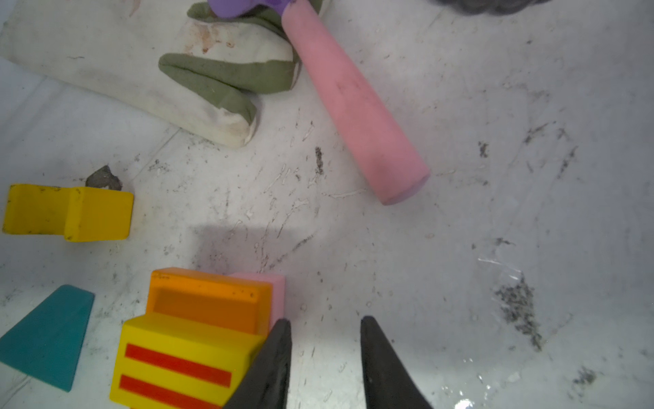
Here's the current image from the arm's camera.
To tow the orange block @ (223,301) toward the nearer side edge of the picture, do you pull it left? Yes
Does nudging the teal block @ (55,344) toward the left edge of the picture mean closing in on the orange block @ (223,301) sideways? No
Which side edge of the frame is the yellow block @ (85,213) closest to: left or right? Left
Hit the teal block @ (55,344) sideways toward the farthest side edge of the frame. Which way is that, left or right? Right
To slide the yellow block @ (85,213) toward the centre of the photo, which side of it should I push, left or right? Left
